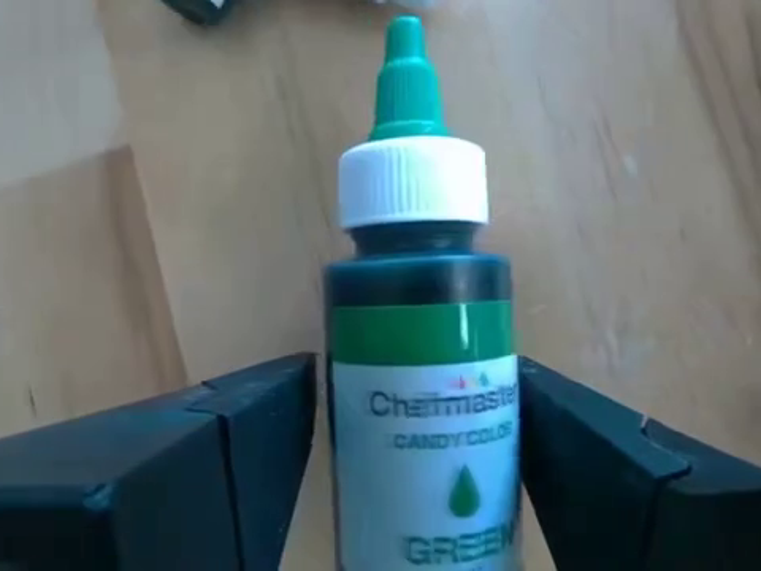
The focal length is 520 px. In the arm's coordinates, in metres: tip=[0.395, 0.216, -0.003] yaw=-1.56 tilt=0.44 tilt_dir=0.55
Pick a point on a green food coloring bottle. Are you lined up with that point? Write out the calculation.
Green food coloring bottle: pixel (420, 381)
Going straight down, the gripper lands at: (417, 373)
Offset right in the image ≈ 0.004 m
Offset up in the image ≈ 0.003 m
Image right, in the arm's axes = (cos(yaw), sin(yaw)) = (cos(-1.56), sin(-1.56)) = (0.011, -1.000)
Image up, in the arm's axes = (-sin(yaw), cos(yaw)) = (1.000, 0.011)
Move = offset right * image right + offset up * image up = 0.004 * (0.011, -1.000) + 0.003 * (1.000, 0.011) = (0.003, -0.004) m
Goal = tip + move = (0.395, 0.216) + (0.003, -0.004) = (0.398, 0.212) m
Length of the move = sqrt(0.003^2 + (-0.004)^2) = 0.005 m
Lined up (within 0.02 m)? 0.005 < 0.02, so yes
